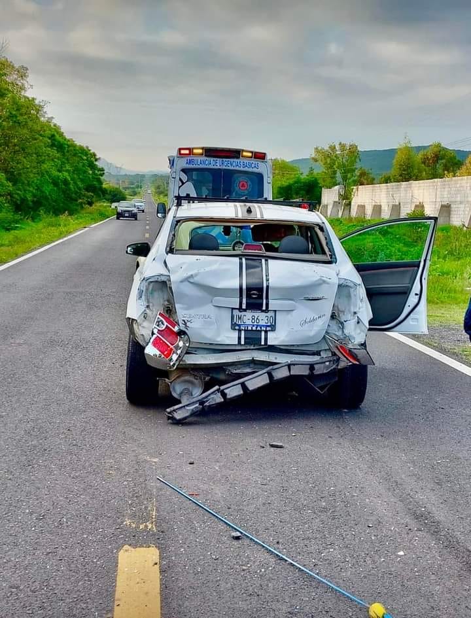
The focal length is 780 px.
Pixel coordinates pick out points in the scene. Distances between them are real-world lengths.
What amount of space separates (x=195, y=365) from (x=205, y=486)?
1.50 m

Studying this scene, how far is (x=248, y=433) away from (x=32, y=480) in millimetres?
1706

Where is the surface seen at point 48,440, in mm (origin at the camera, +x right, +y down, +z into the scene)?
(-1270, 894, 5316)

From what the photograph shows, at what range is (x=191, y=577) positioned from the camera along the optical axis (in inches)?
135

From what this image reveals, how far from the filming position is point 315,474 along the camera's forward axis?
15.8ft

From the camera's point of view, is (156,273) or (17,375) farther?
(17,375)

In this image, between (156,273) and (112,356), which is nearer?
(156,273)

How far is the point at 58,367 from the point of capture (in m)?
7.66

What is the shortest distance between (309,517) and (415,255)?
758 inches

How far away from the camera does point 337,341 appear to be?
6.13 meters

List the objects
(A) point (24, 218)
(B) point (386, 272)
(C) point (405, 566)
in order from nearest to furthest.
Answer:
1. (C) point (405, 566)
2. (B) point (386, 272)
3. (A) point (24, 218)

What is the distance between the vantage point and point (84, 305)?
39.7ft

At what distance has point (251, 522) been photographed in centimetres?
404

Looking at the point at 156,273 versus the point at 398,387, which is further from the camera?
the point at 398,387

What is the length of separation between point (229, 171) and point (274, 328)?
11.1 meters

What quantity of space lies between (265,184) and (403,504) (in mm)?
12938

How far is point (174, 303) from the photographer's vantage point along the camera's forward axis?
19.6 feet

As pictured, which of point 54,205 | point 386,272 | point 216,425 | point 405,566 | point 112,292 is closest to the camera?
point 405,566

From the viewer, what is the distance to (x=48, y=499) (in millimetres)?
4250

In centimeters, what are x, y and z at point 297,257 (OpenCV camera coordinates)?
(51, -42, 641)

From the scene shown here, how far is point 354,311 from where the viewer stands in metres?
6.20

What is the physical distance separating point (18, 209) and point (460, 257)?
119 ft

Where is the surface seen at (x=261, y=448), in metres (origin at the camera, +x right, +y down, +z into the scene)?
(0.18, 0.95, 5.30)
